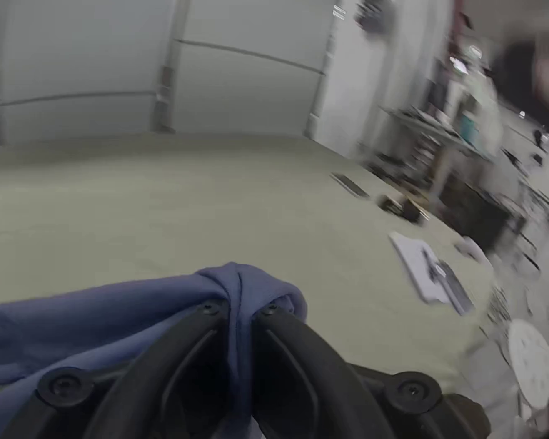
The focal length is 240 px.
[request] How far from the camera would you say the point at <400, 367> is? Reply in plain English.
[reply] From the lens, the point at <400, 367> is about 296 millimeters away.
[request] Let me know the depth of the point at <59, 200>. Reply in plain English.
[reply] The depth of the point at <59, 200> is 377 millimeters.
[request] What depth does the camera see the point at <416, 38> at? Reply in plain English.
[reply] In camera coordinates, the point at <416, 38> has a depth of 1579 millimeters.
[request] Depth estimate for the point at <179, 208>, please. Reply in plain English.
[reply] The z-distance from the camera to the point at <179, 208> is 475 millimeters.
